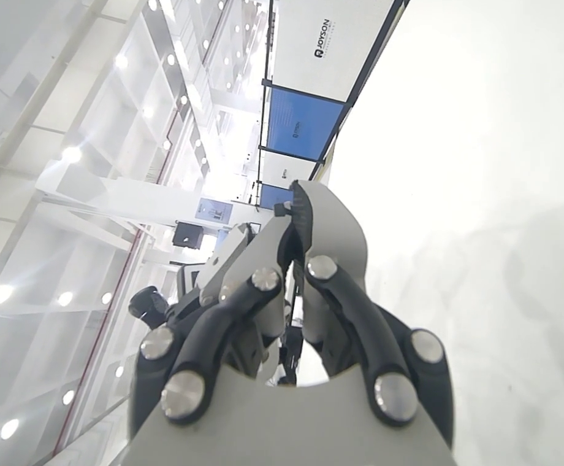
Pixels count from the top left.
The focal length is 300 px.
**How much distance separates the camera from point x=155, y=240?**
Around 718.7 cm

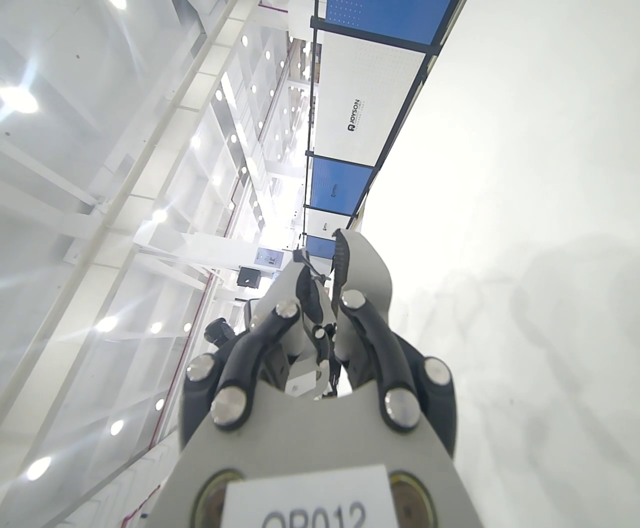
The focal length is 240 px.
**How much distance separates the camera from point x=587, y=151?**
Around 11.6 cm

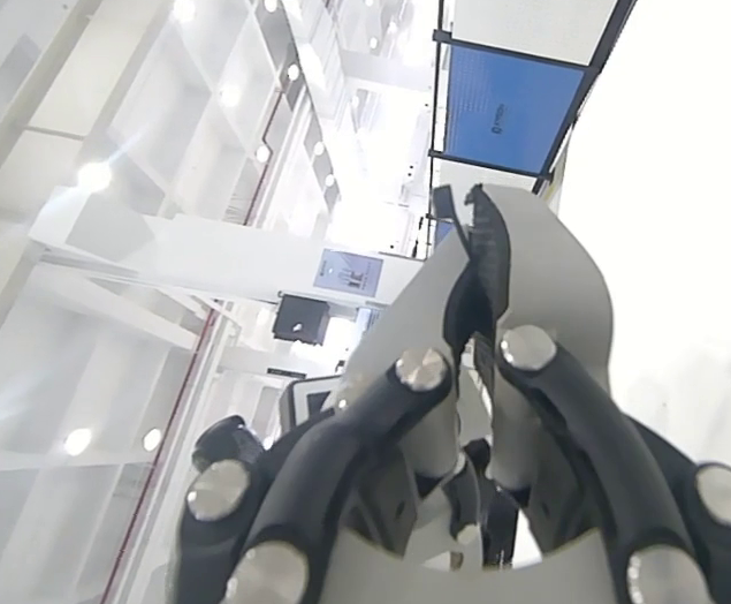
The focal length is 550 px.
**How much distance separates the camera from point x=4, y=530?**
Around 617.9 cm

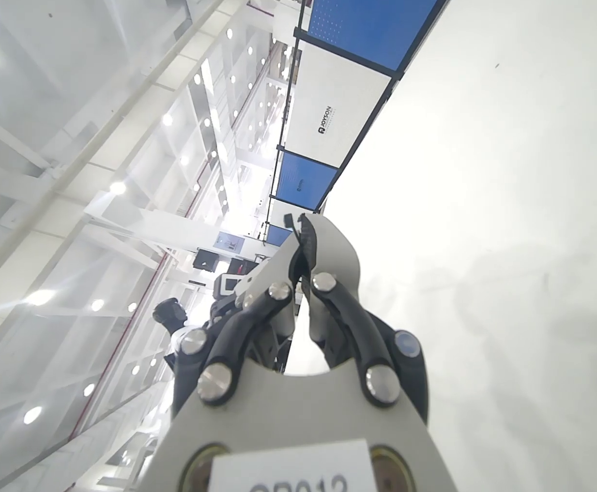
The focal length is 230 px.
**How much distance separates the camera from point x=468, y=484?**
Around 11.2 cm

